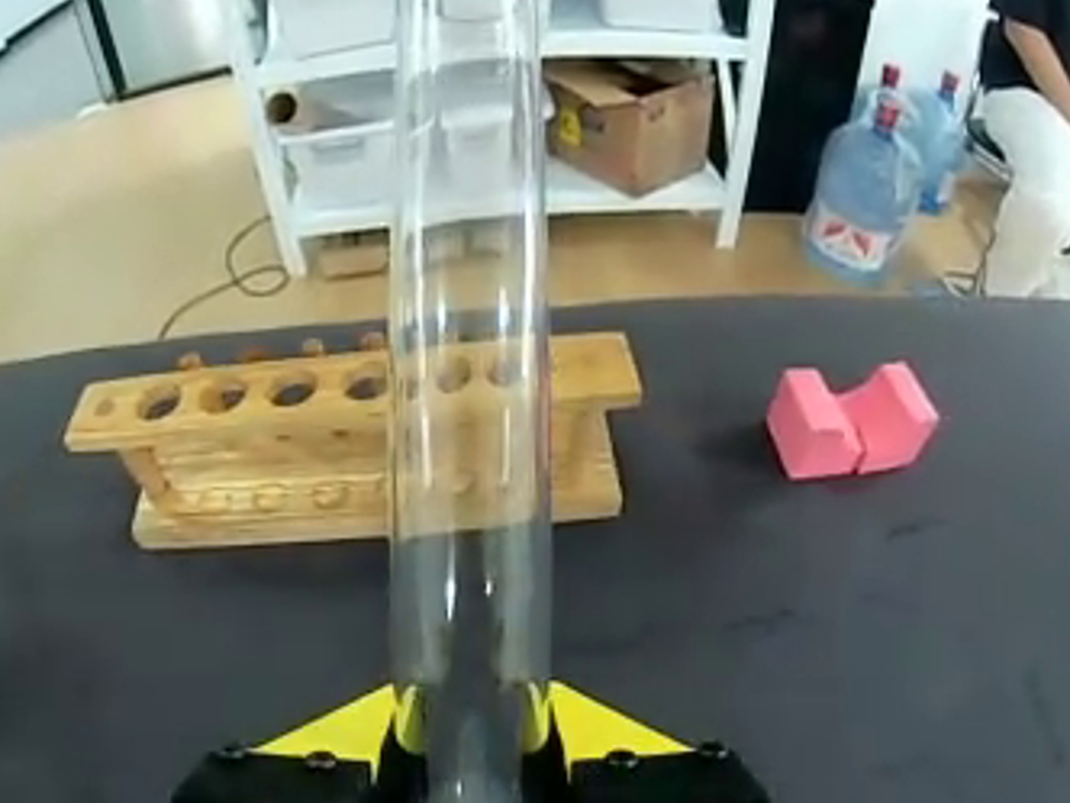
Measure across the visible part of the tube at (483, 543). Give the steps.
True size: about 2.3 cm
Edges: (394, 543), (549, 543)
Apparent size = 549 - 394 = 155 px
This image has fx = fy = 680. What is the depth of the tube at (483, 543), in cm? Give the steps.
Depth = focal length * true size / apparent size = 680 * 2.3 / 155 = 10.1 cm
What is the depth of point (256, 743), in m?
0.253
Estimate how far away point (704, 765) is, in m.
0.077
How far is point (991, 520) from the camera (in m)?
0.301
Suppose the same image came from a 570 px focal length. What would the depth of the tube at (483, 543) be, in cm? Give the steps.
Depth = focal length * true size / apparent size = 570 * 2.3 / 155 = 8.5 cm
